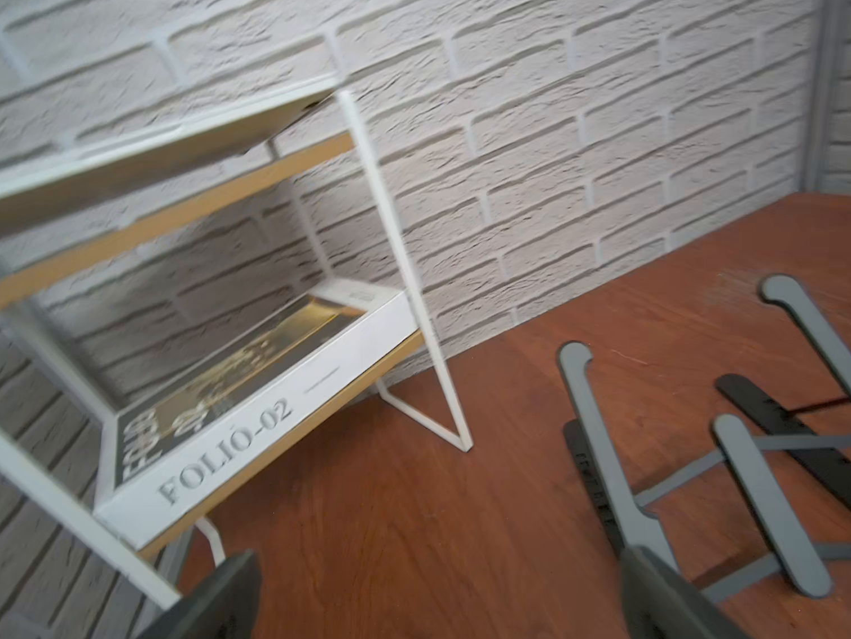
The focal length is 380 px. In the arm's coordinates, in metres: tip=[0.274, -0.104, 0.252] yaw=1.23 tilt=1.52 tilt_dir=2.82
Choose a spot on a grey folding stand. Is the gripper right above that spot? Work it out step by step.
Grey folding stand: at (768, 494)
Spot straight below the gripper: below the picture
Error right in the picture ~ 0.167 m
Error up in the picture ~ 0.118 m
Picture right, in the arm's axes = (cos(yaw), sin(yaw)) = (cos(1.23), sin(1.23)) = (0.334, 0.942)
Picture up, in the arm's axes = (-sin(yaw), cos(yaw)) = (-0.942, 0.334)
Move = error right * picture right + error up * picture up = 0.167 * (0.334, 0.942) + 0.118 * (-0.942, 0.334) = (-0.055, 0.197) m
Target = tip + move = (0.274, -0.104) + (-0.055, 0.197) = (0.219, 0.093) m
Length of the move = sqrt((-0.055)**2 + 0.197**2) = 0.205 m
Lined up (within 0.02 m)? 0.205 >= 0.02, so no
